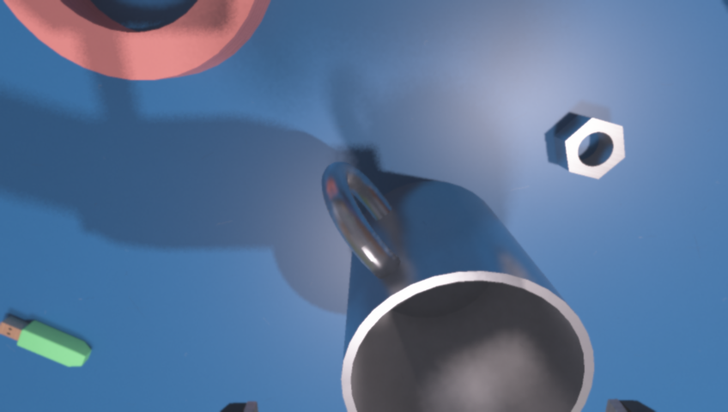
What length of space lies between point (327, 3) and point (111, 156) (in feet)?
0.432

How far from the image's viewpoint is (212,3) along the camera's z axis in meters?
0.168

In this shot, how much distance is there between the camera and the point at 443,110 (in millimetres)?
205

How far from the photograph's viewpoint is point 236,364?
0.842ft

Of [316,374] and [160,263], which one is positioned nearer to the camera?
[160,263]

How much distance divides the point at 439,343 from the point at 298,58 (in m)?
0.157

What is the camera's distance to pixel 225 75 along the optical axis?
20.1 centimetres

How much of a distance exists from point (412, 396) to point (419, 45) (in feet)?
0.512

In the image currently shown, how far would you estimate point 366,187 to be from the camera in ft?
0.618

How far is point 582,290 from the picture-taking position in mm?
238

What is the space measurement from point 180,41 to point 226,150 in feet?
0.184

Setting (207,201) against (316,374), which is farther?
(316,374)

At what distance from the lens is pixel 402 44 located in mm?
195

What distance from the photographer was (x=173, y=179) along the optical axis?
218mm

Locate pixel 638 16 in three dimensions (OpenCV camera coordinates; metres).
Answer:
(0.123, -0.085, 0.191)

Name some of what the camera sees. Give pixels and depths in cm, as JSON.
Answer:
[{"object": "nut", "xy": [602, 154], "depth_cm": 20.5}, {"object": "mug", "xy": [451, 322], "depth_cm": 23.1}, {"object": "plug", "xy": [46, 341], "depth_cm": 24.0}]

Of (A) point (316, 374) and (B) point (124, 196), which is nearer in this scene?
(B) point (124, 196)

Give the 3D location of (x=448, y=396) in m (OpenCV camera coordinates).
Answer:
(0.037, 0.083, 0.184)
